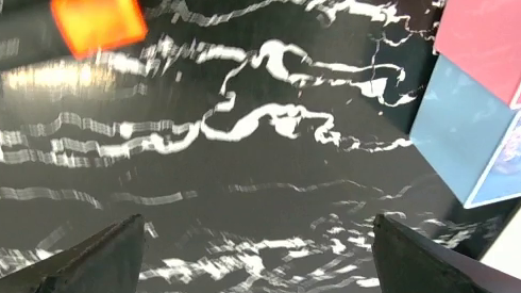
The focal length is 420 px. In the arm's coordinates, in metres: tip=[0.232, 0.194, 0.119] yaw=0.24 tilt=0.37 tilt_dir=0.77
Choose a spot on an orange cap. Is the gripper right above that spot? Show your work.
Orange cap: at (99, 16)
Where the gripper would land: (193, 86)
Error right in the picture ≈ -0.040 m
Error up in the picture ≈ 0.049 m
Picture right, in the arm's axes = (cos(yaw), sin(yaw)) = (cos(0.24), sin(0.24)) = (0.971, 0.238)
Picture up, in the arm's axes = (-sin(yaw), cos(yaw)) = (-0.238, 0.971)
Move = error right × picture right + error up × picture up = -0.040 × (0.971, 0.238) + 0.049 × (-0.238, 0.971) = (-0.051, 0.038) m
Goal = tip + move = (0.232, 0.194) + (-0.051, 0.038) = (0.181, 0.232) m
Length of the move = √((-0.051)² + 0.038²) = 0.064 m
Lined up (within 0.02 m)? 0.064 ≥ 0.02, so no
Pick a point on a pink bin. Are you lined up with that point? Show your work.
Pink bin: at (517, 28)
Where the gripper would land: (193, 86)
Error right in the picture ≈ 0.148 m
Error up in the picture ≈ 0.036 m
Picture right, in the arm's axes = (cos(yaw), sin(yaw)) = (cos(0.24), sin(0.24)) = (0.971, 0.238)
Picture up, in the arm's axes = (-sin(yaw), cos(yaw)) = (-0.238, 0.971)
Move = error right × picture right + error up × picture up = 0.148 × (0.971, 0.238) + 0.036 × (-0.238, 0.971) = (0.135, 0.070) m
Goal = tip + move = (0.232, 0.194) + (0.135, 0.070) = (0.367, 0.264) m
Length of the move = √(0.135² + 0.070²) = 0.152 m
Lined up (within 0.02 m)? 0.152 ≥ 0.02, so no
